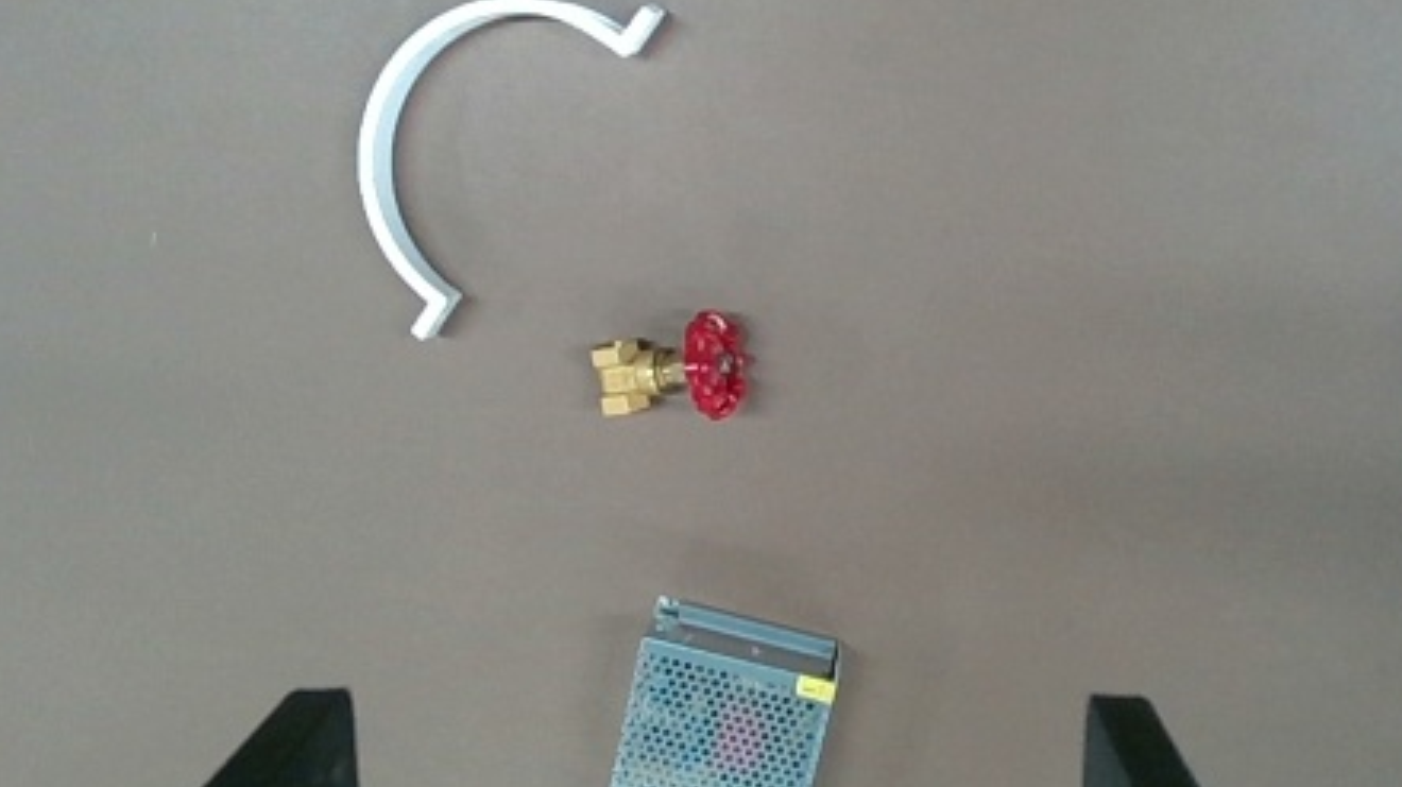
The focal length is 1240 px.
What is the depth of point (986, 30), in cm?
59.4
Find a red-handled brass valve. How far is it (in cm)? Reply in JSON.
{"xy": [635, 371], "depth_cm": 60.5}
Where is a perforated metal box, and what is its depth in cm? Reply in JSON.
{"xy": [728, 721], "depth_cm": 62.0}
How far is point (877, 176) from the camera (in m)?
0.61
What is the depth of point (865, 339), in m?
0.62
